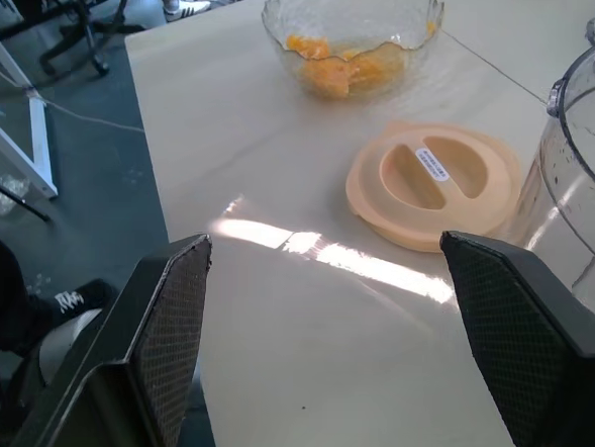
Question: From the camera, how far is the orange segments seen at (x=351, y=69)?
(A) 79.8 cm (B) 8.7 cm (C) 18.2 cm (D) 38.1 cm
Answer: D

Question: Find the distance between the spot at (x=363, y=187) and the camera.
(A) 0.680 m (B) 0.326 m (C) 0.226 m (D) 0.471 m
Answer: B

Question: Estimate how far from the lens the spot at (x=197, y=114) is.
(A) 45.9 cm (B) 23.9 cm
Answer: A

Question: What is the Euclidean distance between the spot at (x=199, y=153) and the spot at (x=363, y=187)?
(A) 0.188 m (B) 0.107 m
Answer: A

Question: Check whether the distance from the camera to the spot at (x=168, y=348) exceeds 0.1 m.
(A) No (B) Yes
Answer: A

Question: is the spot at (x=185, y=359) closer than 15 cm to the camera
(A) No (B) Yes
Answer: B

